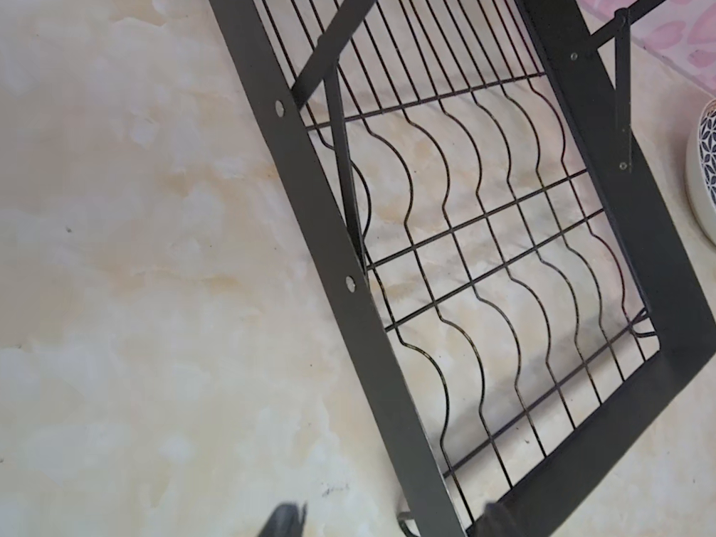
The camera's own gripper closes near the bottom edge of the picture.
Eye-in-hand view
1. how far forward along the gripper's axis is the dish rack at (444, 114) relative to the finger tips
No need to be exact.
32 centimeters
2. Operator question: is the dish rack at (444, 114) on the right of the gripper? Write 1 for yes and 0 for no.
1
